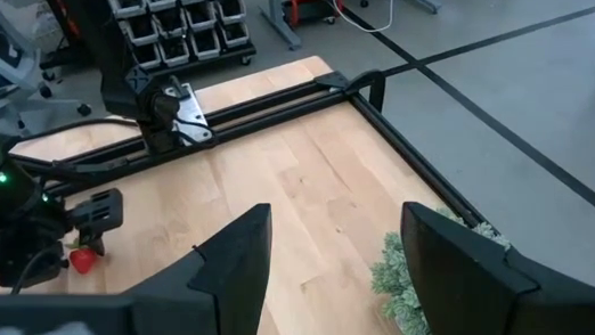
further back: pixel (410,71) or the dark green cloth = dark green cloth not found
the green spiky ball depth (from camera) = 38 cm
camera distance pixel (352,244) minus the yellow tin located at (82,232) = no yellow tin visible
